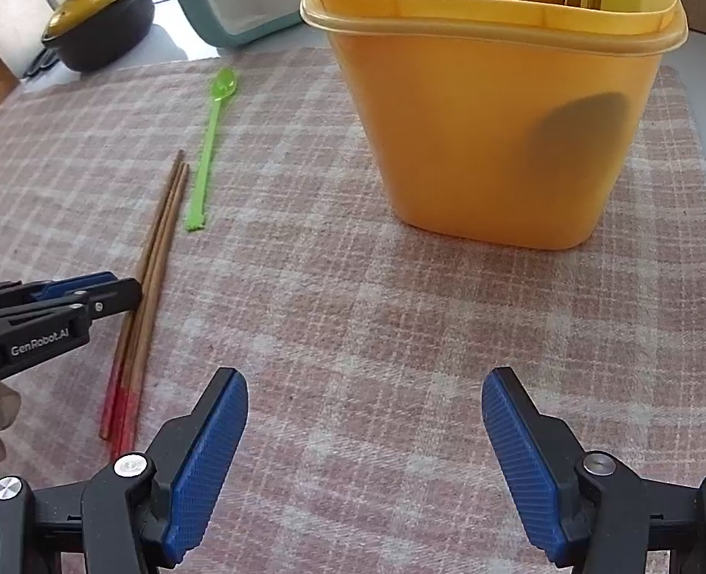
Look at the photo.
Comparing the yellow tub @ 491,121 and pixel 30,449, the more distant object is pixel 30,449.
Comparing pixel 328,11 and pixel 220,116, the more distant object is pixel 220,116.
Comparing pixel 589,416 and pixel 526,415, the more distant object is pixel 589,416.
